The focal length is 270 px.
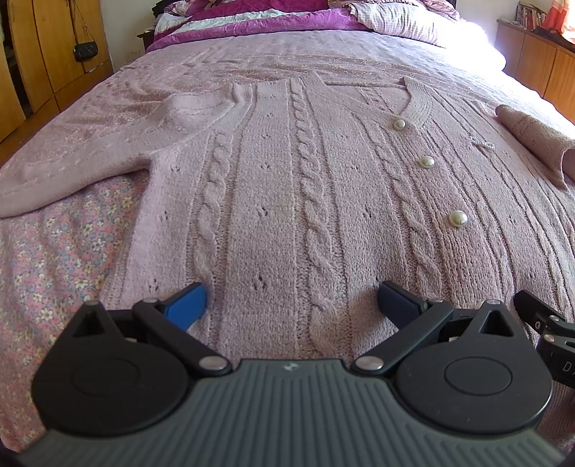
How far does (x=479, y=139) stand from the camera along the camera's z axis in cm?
24.9

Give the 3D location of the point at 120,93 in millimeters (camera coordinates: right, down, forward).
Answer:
(-368, -275, 443)

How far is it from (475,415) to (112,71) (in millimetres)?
2859

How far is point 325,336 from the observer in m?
0.125

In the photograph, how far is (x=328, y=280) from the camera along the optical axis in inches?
5.69

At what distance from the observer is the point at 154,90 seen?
15.60 inches

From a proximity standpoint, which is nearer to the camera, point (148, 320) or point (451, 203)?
point (148, 320)

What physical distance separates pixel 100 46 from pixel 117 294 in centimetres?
261.7

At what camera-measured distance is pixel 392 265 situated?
148 millimetres

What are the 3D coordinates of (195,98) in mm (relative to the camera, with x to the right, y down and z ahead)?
(-127, -163, 313)

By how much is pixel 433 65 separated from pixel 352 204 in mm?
653

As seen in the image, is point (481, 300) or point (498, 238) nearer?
point (481, 300)

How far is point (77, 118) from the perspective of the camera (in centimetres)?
37.7

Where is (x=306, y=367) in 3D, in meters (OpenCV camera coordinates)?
(0.004, 0.035, 0.057)

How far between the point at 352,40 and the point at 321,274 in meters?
0.881

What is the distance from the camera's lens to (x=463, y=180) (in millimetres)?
198

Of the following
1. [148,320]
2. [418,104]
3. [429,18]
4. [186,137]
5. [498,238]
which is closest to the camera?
[148,320]

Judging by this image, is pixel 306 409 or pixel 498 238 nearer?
pixel 306 409

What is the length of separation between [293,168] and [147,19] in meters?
2.403

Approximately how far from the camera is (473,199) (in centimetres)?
18.2

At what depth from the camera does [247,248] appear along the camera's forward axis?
158mm

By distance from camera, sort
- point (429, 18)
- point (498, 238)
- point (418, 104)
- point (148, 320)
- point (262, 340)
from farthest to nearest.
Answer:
point (429, 18) → point (418, 104) → point (498, 238) → point (262, 340) → point (148, 320)

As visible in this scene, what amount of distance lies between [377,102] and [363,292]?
0.849ft
